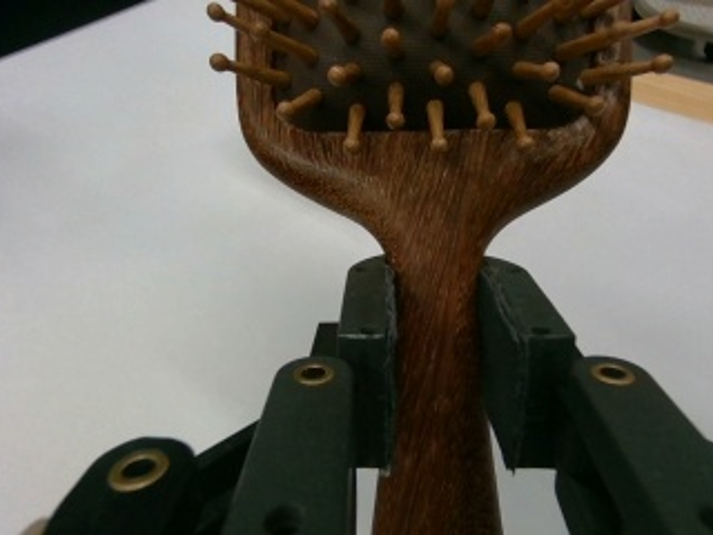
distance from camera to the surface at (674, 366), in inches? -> 7.8 in.
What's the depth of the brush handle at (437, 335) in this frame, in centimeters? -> 8.6 cm.
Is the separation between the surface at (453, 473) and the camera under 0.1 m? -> Yep.
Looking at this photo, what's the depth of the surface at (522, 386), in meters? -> 0.071 m.
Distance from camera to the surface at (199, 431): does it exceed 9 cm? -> Yep.
